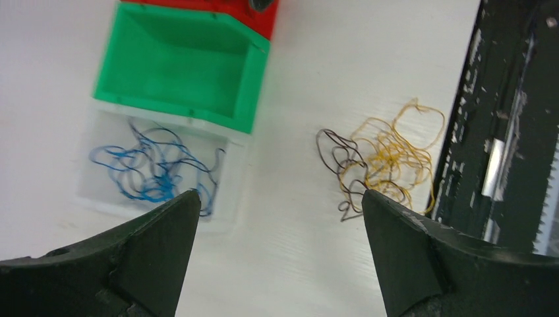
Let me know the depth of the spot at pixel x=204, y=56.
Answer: The spot at pixel x=204, y=56 is at a depth of 396 millimetres.
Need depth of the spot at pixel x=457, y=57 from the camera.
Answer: The spot at pixel x=457, y=57 has a depth from the camera of 358 millimetres.
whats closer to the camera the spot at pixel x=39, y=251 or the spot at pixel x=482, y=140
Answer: When the spot at pixel x=39, y=251 and the spot at pixel x=482, y=140 are compared by distance to the camera, the closer is the spot at pixel x=482, y=140.
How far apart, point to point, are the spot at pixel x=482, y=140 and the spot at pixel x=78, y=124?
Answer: Taking depth into account, the spot at pixel x=482, y=140 and the spot at pixel x=78, y=124 are 545 millimetres apart.
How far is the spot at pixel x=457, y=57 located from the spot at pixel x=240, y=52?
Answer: The 3D distance between the spot at pixel x=457, y=57 and the spot at pixel x=240, y=52 comes to 279 millimetres.
